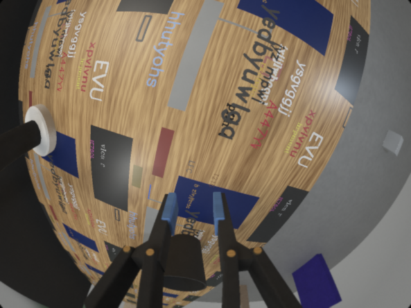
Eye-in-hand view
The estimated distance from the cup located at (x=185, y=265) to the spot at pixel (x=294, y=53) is 30 centimetres.
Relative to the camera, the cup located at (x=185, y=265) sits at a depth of 19 centimetres.
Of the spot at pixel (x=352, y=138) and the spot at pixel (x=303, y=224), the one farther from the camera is the spot at pixel (x=303, y=224).
